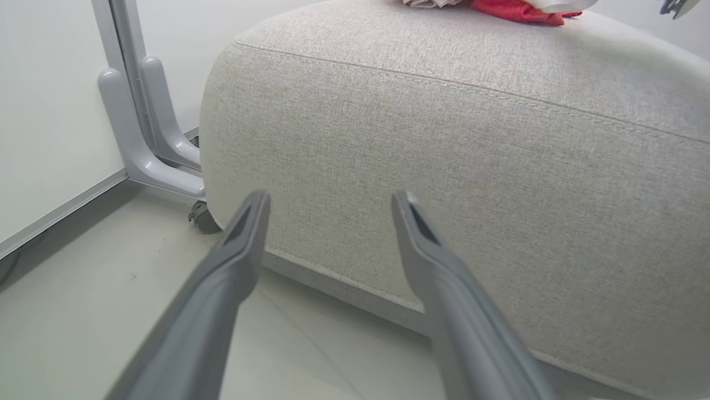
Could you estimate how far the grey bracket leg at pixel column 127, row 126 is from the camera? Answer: 19.4 in.
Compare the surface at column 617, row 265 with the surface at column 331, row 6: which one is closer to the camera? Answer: The surface at column 617, row 265.
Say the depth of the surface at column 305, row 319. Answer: 17.4 in.
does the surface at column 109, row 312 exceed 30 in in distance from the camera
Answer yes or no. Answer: No.
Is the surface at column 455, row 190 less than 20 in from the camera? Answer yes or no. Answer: Yes.
